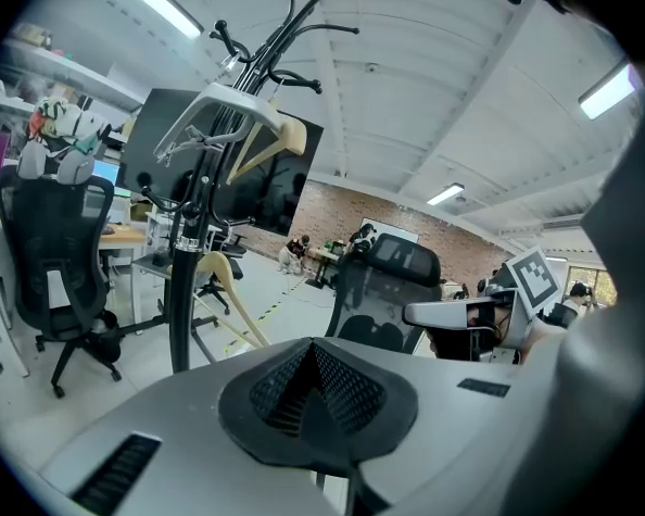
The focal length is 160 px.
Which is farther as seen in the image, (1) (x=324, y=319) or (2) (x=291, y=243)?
(2) (x=291, y=243)

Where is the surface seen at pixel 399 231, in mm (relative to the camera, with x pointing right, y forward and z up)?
(1516, 3064, 506)

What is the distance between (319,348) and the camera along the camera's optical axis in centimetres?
9.5

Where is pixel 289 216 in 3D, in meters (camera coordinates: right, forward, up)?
(-0.186, 0.893, 0.234)

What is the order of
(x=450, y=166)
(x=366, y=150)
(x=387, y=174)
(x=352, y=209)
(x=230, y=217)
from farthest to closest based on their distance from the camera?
1. (x=352, y=209)
2. (x=387, y=174)
3. (x=366, y=150)
4. (x=450, y=166)
5. (x=230, y=217)

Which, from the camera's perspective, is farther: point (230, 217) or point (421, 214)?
point (421, 214)

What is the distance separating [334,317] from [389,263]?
13.40 inches

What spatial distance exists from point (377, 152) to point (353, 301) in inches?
119.65

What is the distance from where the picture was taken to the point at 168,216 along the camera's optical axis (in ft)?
4.40

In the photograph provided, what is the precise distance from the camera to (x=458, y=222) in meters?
3.62

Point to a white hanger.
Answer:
(241, 104)

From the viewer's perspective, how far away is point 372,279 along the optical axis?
71.5 cm

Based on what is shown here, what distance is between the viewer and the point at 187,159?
0.64 metres

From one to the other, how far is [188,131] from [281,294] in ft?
7.98

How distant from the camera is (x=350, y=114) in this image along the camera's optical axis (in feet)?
6.26

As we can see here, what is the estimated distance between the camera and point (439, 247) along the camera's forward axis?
3704mm

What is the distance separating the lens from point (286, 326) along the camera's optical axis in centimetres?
168.1

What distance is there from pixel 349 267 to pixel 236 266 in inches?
54.30
